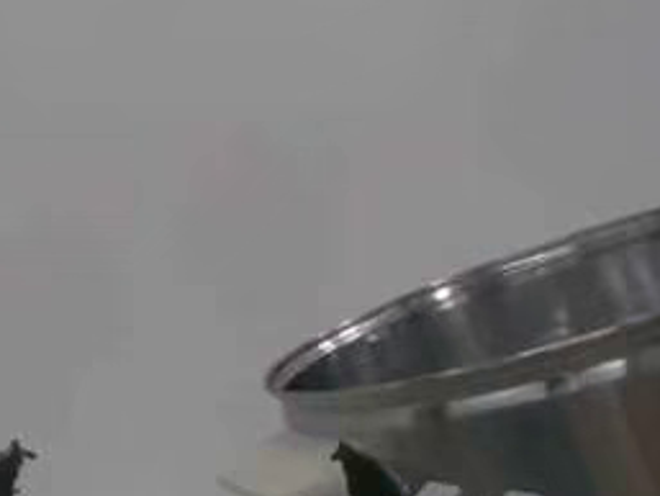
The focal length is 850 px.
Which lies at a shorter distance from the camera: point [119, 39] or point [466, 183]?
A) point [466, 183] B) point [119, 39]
B
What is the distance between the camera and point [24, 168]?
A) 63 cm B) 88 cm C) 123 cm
A
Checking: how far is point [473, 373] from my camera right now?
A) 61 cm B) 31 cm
B
